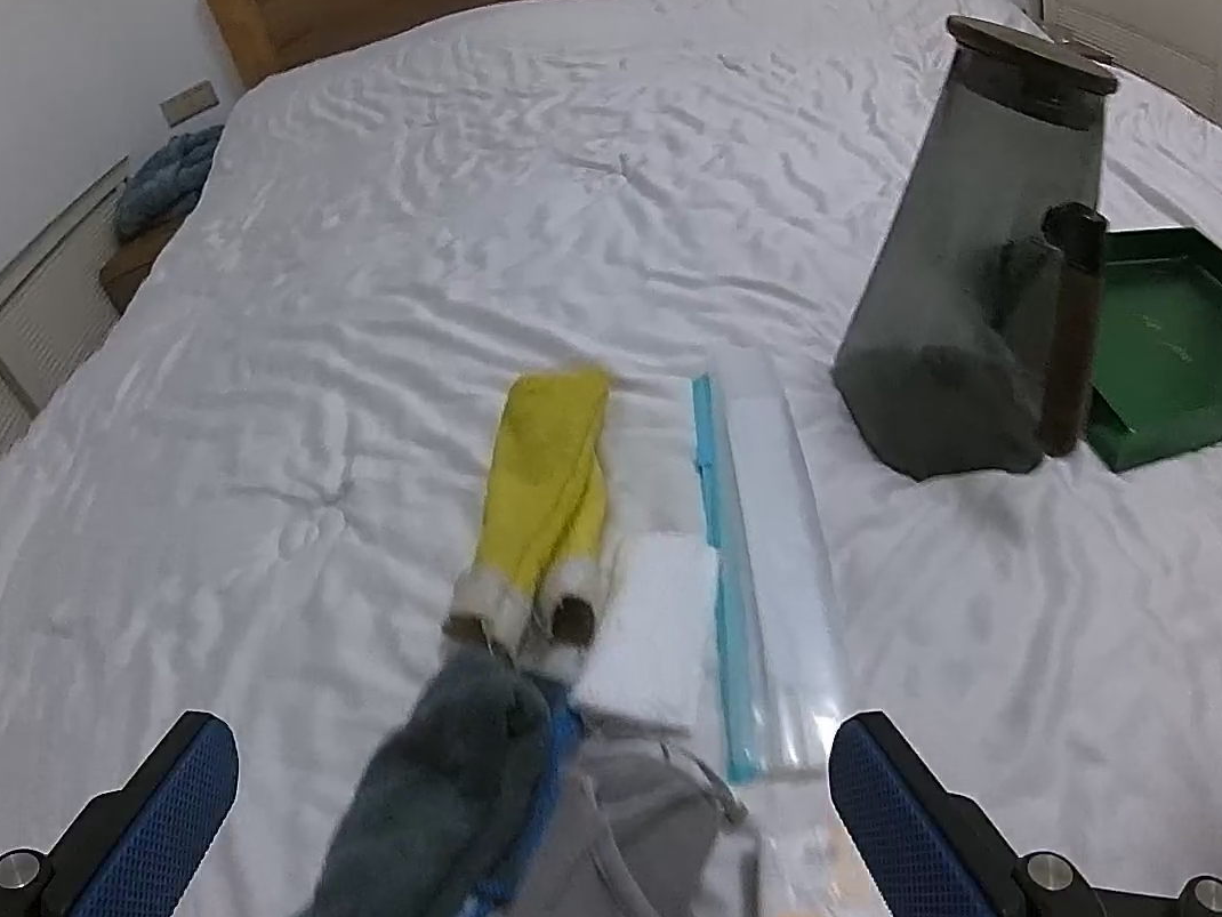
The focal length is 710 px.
check: width of the white cloth at x=645, y=668 < 20 mm?
no
Say the depth of the grey towel at x=442, y=803. Answer in millimeters.
279 mm
Find which of the white cloth at x=645, y=668 and the white bedsheet at x=239, y=514 lies farther from the camera.
the white bedsheet
